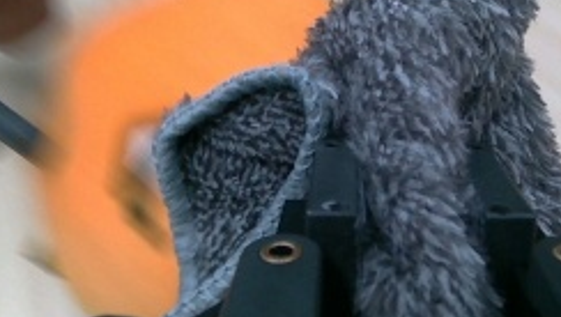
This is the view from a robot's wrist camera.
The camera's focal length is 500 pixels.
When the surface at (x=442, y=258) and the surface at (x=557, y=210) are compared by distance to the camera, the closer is the surface at (x=442, y=258).
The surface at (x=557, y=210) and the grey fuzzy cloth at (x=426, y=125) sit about 36mm from each other.
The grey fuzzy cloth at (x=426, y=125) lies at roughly 80mm from the camera.
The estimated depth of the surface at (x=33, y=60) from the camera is 326mm.
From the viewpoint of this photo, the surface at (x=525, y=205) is 70mm away.
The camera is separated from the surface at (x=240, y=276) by 66mm.
